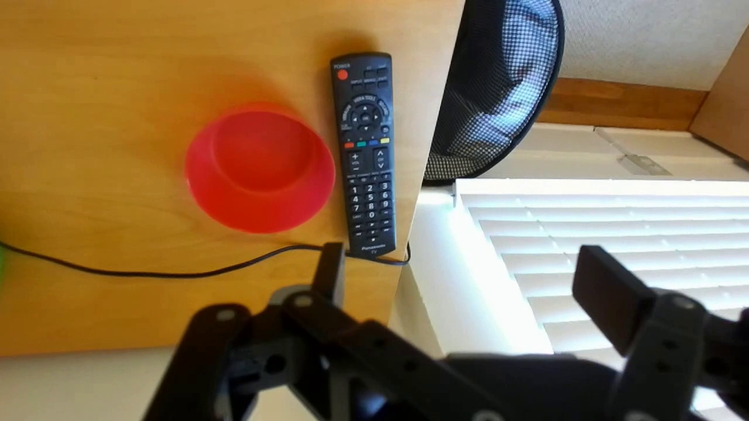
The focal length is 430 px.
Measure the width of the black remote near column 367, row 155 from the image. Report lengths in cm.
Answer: Probably around 4.8 centimetres.
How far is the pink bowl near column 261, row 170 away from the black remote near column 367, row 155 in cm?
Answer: It comes to 10.1 centimetres.
